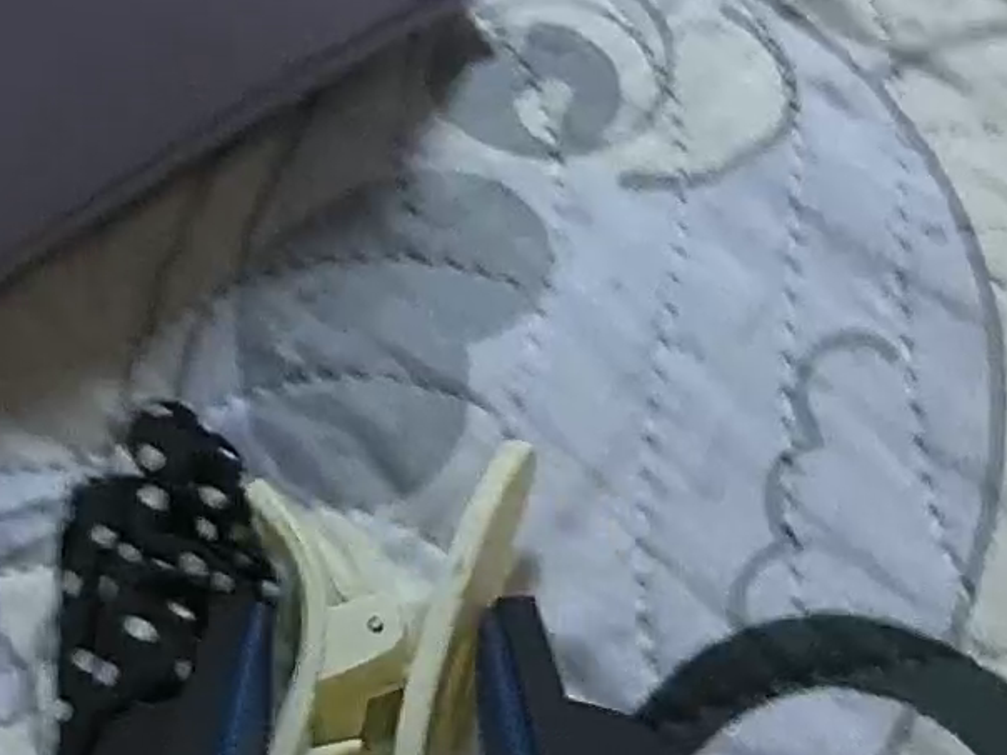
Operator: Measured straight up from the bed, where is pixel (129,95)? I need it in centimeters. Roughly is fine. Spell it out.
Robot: two centimetres
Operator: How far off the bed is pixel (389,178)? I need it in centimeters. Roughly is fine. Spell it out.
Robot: zero centimetres
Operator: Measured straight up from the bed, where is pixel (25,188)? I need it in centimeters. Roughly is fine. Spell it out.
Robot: two centimetres
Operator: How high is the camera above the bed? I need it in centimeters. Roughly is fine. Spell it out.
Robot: thirteen centimetres
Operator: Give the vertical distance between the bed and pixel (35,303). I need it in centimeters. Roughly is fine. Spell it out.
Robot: zero centimetres
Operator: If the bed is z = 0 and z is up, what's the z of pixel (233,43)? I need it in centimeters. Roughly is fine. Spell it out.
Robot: two centimetres
